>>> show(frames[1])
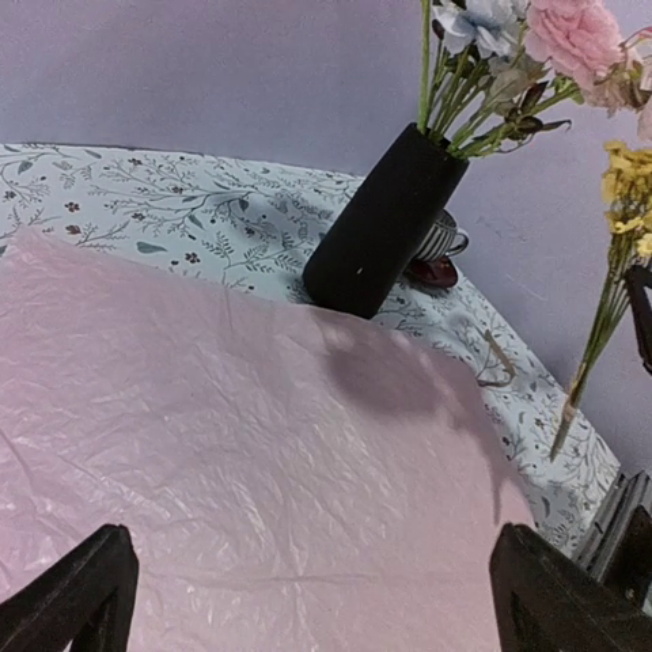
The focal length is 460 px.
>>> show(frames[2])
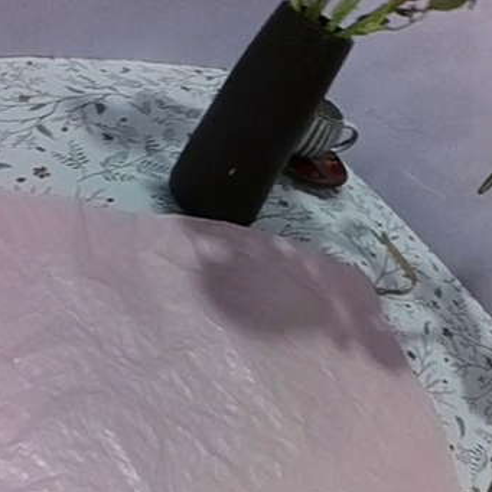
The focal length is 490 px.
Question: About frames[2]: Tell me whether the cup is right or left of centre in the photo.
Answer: Right

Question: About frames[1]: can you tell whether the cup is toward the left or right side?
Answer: Right

